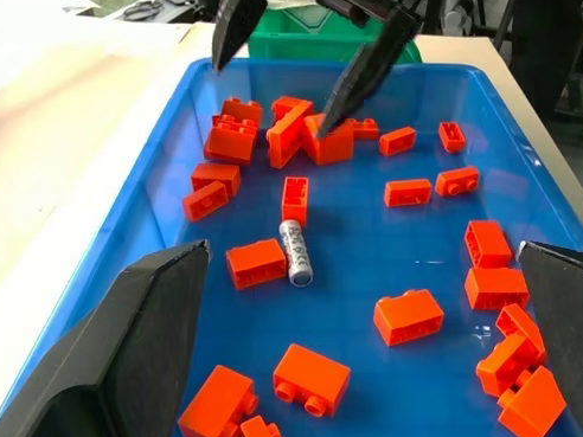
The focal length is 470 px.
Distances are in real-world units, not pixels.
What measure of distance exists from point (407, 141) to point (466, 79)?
7.1 centimetres

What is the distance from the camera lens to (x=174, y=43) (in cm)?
58.4

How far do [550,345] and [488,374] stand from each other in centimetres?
13.2

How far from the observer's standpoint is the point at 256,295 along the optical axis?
0.260m

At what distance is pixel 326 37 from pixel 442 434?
0.309 metres

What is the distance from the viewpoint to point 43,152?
0.398 meters

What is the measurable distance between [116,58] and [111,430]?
1.838 feet

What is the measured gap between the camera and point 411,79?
37.9 centimetres

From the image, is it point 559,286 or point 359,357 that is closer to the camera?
point 559,286

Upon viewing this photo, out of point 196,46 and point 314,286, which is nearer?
point 314,286

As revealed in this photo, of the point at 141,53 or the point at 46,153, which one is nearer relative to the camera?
the point at 46,153

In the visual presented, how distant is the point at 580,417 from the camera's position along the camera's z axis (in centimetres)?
7.5

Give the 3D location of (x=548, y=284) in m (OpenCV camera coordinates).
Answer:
(0.051, 0.013, 0.088)

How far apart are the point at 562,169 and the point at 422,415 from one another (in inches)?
10.09

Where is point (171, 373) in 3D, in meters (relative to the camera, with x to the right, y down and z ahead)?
(-0.020, 0.026, 0.078)

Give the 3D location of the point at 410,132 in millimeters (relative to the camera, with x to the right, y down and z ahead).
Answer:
(96, -69, 371)

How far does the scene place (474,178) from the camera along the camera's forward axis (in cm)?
32.6

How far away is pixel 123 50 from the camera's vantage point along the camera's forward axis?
56.8cm

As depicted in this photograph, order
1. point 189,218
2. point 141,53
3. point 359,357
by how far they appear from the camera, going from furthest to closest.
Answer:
point 141,53 → point 189,218 → point 359,357

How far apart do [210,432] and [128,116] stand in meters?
0.328

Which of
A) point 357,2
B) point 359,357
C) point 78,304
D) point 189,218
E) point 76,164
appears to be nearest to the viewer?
point 78,304

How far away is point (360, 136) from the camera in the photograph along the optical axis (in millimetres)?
389

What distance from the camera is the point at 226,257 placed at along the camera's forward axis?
0.268m
